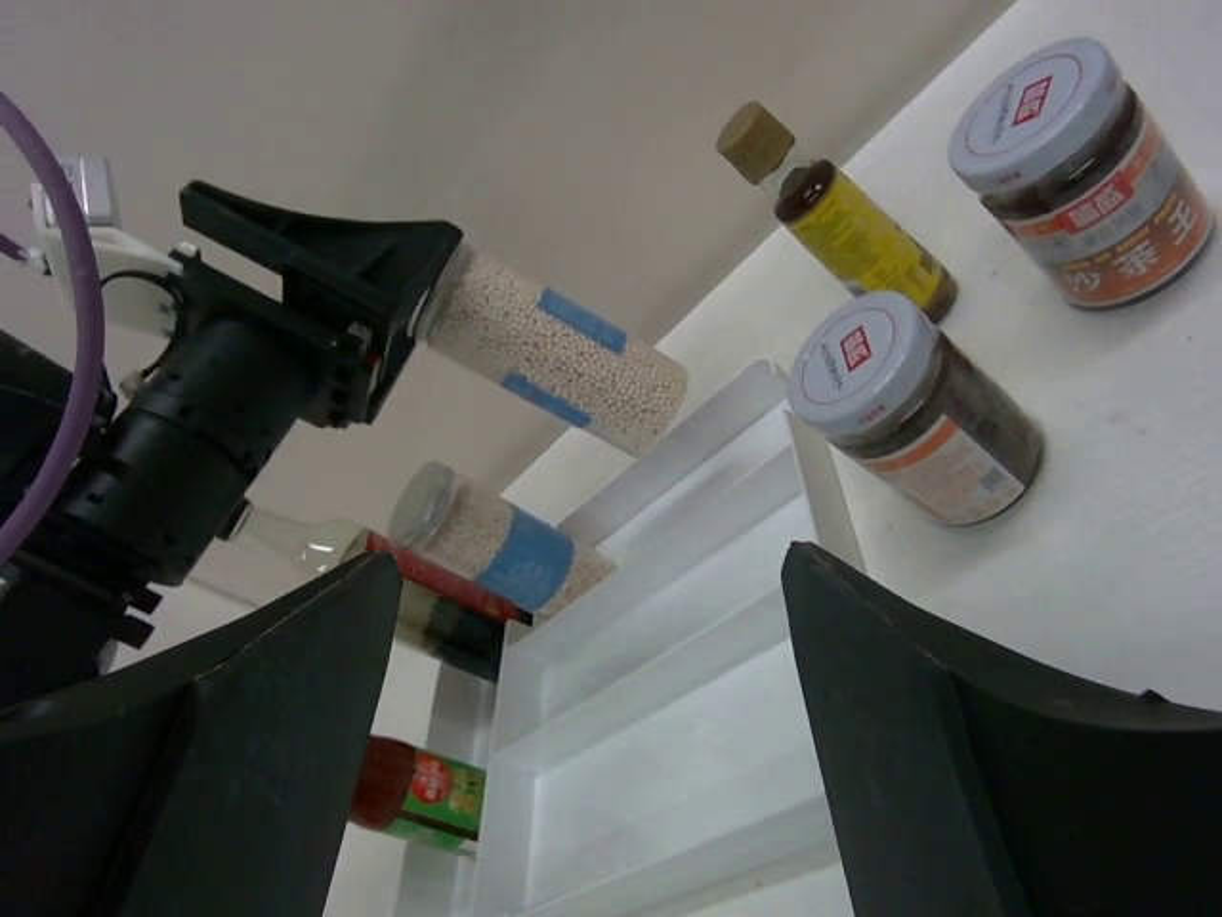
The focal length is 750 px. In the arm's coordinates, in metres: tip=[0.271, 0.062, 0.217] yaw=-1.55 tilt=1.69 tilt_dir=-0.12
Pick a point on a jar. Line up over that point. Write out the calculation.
Jar: at (1062, 151)
Spot straight below the gripper: (1106, 845)
Gap right in the image ≈ 0.127 m (as if seen from straight overhead; perspective puts the point's pixel left of the landing spot)
Gap up in the image ≈ 0.173 m
Image right, in the arm's axes = (cos(yaw), sin(yaw)) = (cos(-1.55), sin(-1.55)) = (0.021, -1.000)
Image up, in the arm's axes = (-sin(yaw), cos(yaw)) = (1.000, 0.021)
Move = gap right × image right + gap up × image up = 0.127 × (0.021, -1.000) + 0.173 × (1.000, 0.021) = (0.176, -0.123) m
Target = tip + move = (0.271, 0.062) + (0.176, -0.123) = (0.447, -0.061) m
Distance to move = √(0.176² + (-0.123)²) = 0.215 m
Lined up to begin with (within 0.02 m)? 0.215 ≥ 0.02, so no
